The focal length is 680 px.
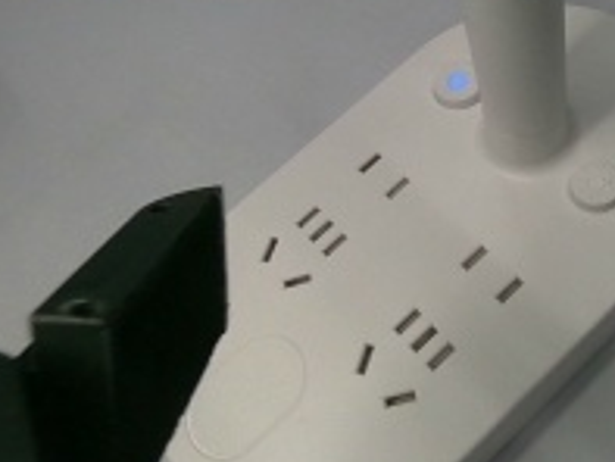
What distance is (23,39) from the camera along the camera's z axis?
335 millimetres

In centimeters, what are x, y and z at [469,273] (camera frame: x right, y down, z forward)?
(4.3, 1.1, 17.7)

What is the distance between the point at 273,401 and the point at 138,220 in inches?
4.09

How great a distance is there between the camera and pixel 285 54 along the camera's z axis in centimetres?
27.4

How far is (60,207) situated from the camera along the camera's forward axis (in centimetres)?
28.0

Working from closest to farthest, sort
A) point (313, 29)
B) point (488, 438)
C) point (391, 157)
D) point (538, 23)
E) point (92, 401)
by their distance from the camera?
point (92, 401), point (538, 23), point (488, 438), point (391, 157), point (313, 29)

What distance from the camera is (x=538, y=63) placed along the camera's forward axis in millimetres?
146

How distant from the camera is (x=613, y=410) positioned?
0.179 meters

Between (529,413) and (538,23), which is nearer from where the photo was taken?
(538,23)

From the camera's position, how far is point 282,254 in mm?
199

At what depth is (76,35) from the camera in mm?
323

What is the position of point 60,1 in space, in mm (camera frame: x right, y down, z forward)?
(-119, -113, 339)

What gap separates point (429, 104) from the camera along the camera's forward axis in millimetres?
203

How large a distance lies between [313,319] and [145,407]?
11.2 centimetres

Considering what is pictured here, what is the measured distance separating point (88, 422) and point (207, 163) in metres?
0.198

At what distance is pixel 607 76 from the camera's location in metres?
0.187

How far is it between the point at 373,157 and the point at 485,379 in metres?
0.073

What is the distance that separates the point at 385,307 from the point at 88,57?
0.203 metres

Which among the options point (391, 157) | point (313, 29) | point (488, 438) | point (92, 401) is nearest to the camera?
point (92, 401)

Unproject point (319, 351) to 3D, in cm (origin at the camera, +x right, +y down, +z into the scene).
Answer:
(0.4, 3.1, 18.3)

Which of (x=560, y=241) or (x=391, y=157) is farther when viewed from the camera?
(x=391, y=157)

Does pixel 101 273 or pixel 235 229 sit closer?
pixel 101 273

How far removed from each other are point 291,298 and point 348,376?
28 mm
